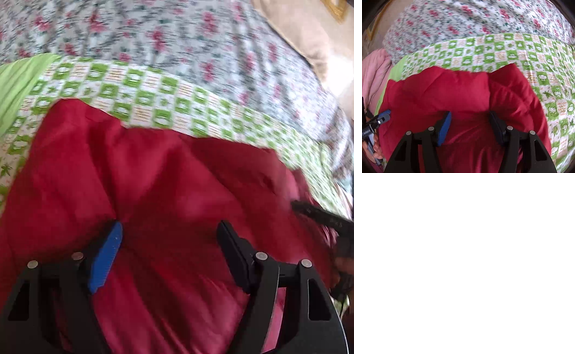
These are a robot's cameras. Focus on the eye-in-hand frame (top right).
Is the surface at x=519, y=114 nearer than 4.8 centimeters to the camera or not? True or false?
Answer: False.
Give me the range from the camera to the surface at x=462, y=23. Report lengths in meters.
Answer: It's roughly 0.257 meters from the lens.
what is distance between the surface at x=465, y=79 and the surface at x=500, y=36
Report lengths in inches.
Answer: Estimated: 10.7 inches.
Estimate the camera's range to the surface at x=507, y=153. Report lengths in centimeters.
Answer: 4.1 centimeters, roughly.
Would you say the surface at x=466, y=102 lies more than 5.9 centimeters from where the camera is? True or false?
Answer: True.
